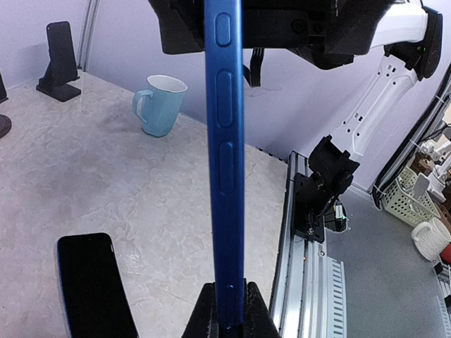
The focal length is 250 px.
The phone located at (97,309) is positioned to the gripper's left.
Along the tool axis, the phone located at (97,309) sits beyond the tool tip by 6 cm.
